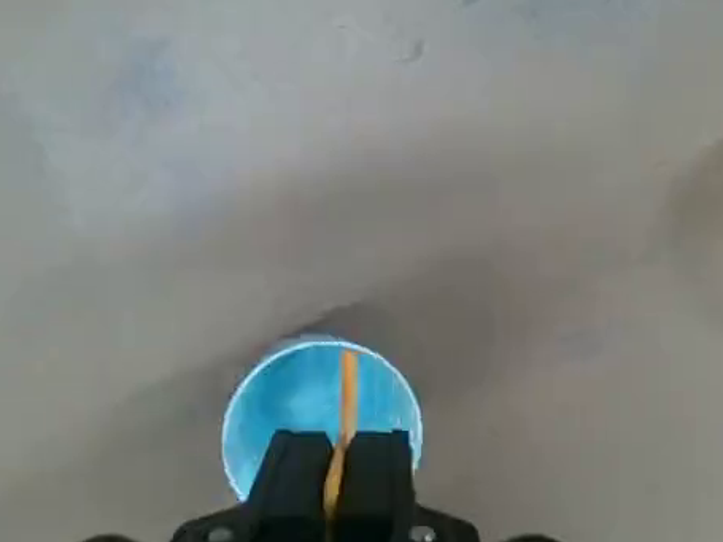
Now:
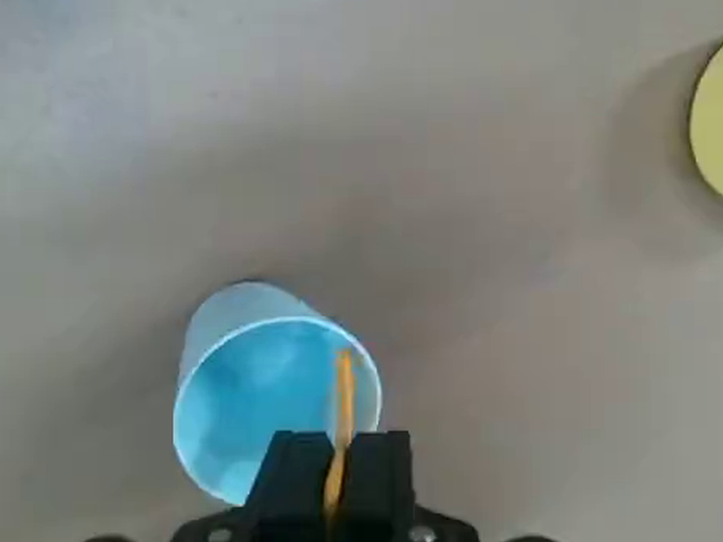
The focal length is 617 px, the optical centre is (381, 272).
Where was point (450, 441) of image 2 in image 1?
[504, 501]
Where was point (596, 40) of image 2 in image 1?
[661, 115]
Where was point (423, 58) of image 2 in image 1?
[488, 132]
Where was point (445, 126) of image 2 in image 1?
[508, 196]
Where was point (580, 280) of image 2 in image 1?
[641, 348]
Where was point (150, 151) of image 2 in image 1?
[233, 214]
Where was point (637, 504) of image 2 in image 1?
out of view
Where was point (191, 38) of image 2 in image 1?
[275, 115]
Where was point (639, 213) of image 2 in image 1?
[704, 284]
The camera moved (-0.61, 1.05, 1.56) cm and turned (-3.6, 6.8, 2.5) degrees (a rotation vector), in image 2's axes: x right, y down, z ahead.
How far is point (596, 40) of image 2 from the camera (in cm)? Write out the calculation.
In image 1: (661, 115)
Lens distortion: small
Without the rotation = (661, 115) rotated by (3.6, -6.8, -2.5) degrees = (573, 71)
Parallax in y = 71 - 40 = 31 px
Pixels from centre = 71 - 272 = -201 px
Depth = (focal length × move down - pixels from centre × move ahead) / parallax = (617 × 1.05 - (-201) × 1.56) / 31 = (647.85 - (-313.56)) / 31 = 961.41 / 31 = 31.0 cm
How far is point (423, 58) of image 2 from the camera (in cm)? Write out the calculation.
In image 1: (488, 132)
Lens distortion: small
Without the rotation = (488, 132) rotated by (3.6, -6.8, -2.5) degrees = (408, 90)
Parallax in y = 90 - 58 = 32 px
Pixels from centre = 90 - 272 = -182 px
Depth = (focal length × move down - pixels from centre × move ahead) / parallax = (617 × 1.05 - (-182) × 1.56) / 32 = (647.85 - (-283.92)) / 32 = 931.77 / 32 = 29.1 cm
